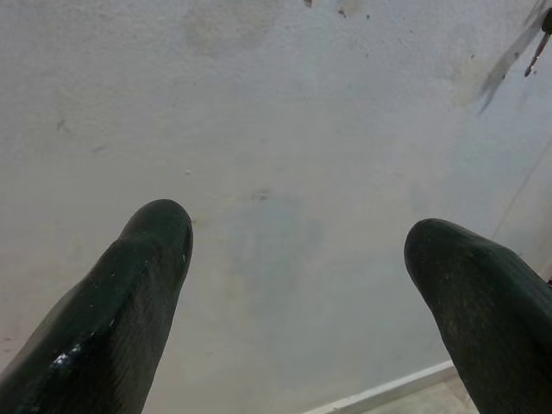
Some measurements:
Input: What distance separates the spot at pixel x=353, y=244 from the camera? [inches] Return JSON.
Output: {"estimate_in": 19.0}
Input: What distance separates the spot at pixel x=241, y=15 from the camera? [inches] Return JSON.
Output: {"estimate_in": 10.4}
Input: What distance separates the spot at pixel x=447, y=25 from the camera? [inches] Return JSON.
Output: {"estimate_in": 13.4}
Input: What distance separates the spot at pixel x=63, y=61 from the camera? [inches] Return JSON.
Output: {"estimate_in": 9.4}
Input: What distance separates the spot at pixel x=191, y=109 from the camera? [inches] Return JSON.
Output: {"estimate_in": 11.4}
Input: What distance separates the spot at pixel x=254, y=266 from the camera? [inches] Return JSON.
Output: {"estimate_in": 17.0}
